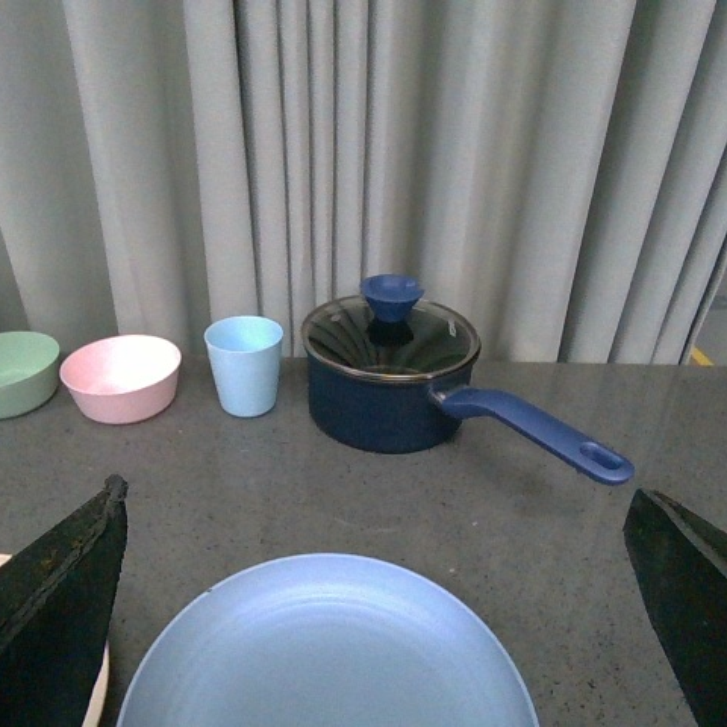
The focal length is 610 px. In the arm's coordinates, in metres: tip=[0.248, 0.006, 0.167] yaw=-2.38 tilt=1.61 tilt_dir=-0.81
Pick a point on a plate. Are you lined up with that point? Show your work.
Plate: pixel (315, 639)
Spot straight below the gripper: below the picture
Offset right in the picture ≈ -0.019 m
Offset up in the picture ≈ 0.184 m
Picture right, in the arm's axes = (cos(yaw), sin(yaw)) = (cos(-2.38), sin(-2.38)) = (-0.724, -0.690)
Picture up, in the arm's axes = (-sin(yaw), cos(yaw)) = (0.690, -0.724)
Move = offset right × picture right + offset up × picture up = -0.019 × (-0.724, -0.690) + 0.184 × (0.690, -0.724) = (0.141, -0.120) m
Goal = tip + move = (0.248, 0.006) + (0.141, -0.120) = (0.389, -0.114) m
Distance to move = √(0.141² + (-0.120)²) = 0.185 m
Lined up (within 0.02 m)? 0.185 ≥ 0.02, so no
